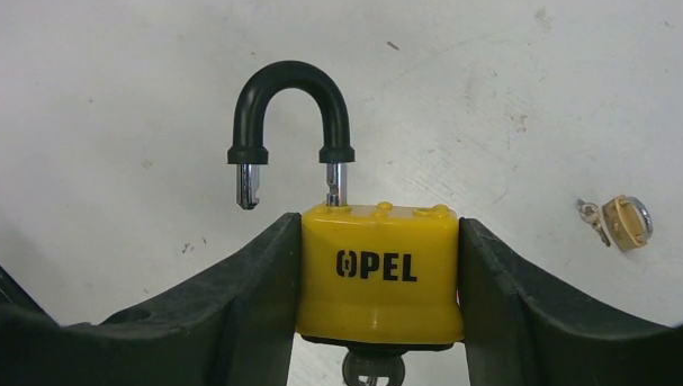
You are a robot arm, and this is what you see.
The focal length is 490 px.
What is the distance between the camera and pixel x=263, y=330 (inches)? Answer in JSON.
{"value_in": 3.9}

How much farther away does pixel x=92, y=241 sit than pixel x=643, y=71 (inches)? Answer in JSON.
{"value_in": 2.2}

Give me the depth of pixel x=526, y=360. Report lengths in inches. Answer in JSON.
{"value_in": 2.8}

Depth ordering question: pixel x=209, y=302 in front of pixel x=346, y=158 relative to the camera? Answer in JSON.
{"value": true}

Less than 9.7 inches from the camera: is that where pixel x=447, y=313 is? Answer in JSON.
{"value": true}

